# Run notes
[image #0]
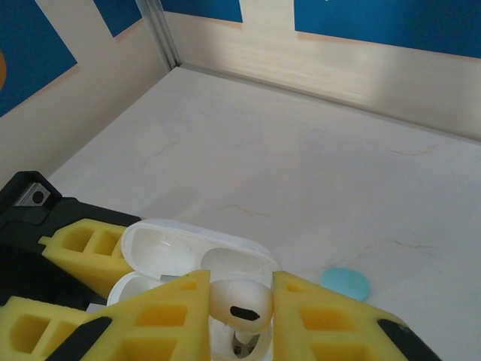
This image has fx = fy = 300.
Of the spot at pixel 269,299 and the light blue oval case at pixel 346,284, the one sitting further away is the light blue oval case at pixel 346,284.
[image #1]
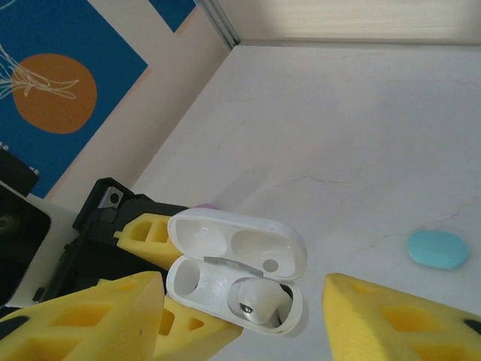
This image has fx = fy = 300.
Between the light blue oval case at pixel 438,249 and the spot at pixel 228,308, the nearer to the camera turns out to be the spot at pixel 228,308.
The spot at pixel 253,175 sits 22.0 in from the camera.
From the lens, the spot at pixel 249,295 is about 4.0 in away.
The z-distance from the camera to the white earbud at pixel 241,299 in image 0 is 3.2 in.
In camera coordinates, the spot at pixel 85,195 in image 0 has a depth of 23.0 in.
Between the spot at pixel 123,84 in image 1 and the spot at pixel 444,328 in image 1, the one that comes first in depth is the spot at pixel 444,328 in image 1.
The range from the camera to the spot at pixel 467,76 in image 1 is 17.6 in.
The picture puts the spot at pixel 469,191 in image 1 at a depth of 14.7 in.
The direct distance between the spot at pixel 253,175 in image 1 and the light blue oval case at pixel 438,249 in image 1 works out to 12.3 in.
